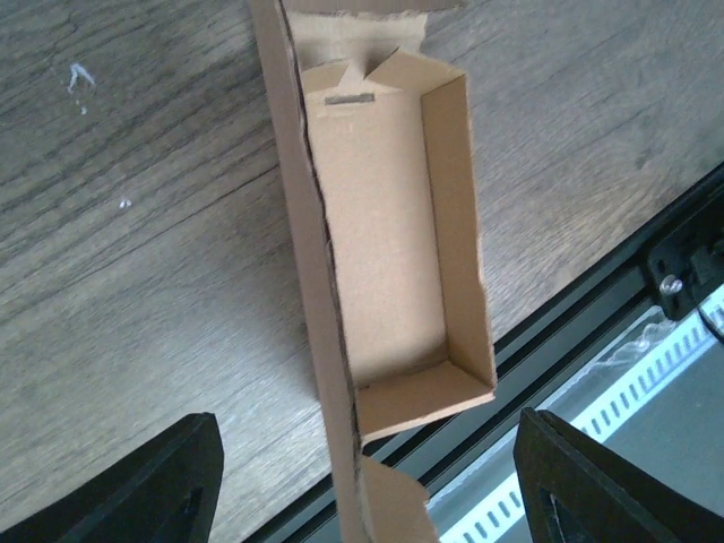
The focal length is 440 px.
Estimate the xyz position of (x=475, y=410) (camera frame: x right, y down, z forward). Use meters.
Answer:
(0.077, 0.095, 0.313)

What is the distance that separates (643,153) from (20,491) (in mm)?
451

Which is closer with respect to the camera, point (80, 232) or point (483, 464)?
point (80, 232)

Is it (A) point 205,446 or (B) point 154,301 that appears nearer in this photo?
(A) point 205,446

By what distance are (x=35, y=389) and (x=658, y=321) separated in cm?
42.5

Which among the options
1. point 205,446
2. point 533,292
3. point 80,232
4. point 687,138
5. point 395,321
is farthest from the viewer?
point 687,138

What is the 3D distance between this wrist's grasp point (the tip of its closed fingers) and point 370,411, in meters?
0.169

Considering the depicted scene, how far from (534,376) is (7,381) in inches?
12.69

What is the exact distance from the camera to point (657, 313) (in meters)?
0.351

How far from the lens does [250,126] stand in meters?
0.240

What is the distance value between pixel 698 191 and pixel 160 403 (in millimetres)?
420

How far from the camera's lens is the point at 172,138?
22.9 cm

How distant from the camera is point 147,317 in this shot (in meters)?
0.236

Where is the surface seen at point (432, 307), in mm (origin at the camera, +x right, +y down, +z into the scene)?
(43, 21, 291)

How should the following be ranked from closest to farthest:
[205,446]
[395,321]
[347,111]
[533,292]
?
1. [205,446]
2. [347,111]
3. [395,321]
4. [533,292]

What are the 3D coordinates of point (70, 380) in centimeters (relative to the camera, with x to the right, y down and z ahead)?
(-15.4, 5.5, 22.8)

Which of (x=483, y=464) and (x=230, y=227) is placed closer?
(x=230, y=227)

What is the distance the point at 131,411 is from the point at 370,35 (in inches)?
9.78

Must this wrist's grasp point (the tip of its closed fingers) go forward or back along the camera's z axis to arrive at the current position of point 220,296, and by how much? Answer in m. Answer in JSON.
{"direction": "forward", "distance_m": 0.152}

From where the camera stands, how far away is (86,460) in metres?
0.236

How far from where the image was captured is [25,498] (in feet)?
0.750

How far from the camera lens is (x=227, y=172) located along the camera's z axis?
240mm

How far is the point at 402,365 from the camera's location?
11.41 inches

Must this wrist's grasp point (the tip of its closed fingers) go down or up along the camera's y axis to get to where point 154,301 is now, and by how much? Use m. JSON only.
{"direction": "up", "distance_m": 0.021}

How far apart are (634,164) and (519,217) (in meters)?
0.109

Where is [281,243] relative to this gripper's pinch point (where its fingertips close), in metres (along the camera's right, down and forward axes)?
(-0.050, -0.053, 0.159)

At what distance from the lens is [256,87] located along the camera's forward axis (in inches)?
9.40
